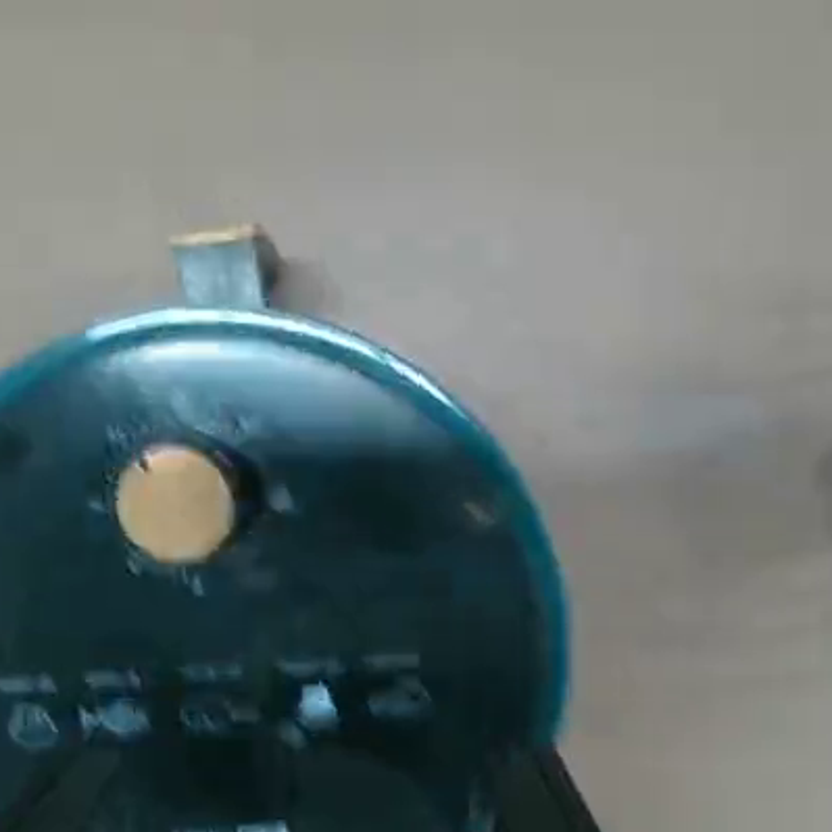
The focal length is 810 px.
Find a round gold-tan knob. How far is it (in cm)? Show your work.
Position in the image: (174, 495)
Edge pixels: (115, 503), (234, 503)
Apparent span = 234 − 115 = 119 px
True span ≈ 3.1 cm
Distance from the camera = focal length × true span / apparent span = 810 × 3.1 / 119 = 21.1 cm
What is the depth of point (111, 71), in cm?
46.0
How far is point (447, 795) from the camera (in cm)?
24.5
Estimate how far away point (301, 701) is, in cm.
24.0
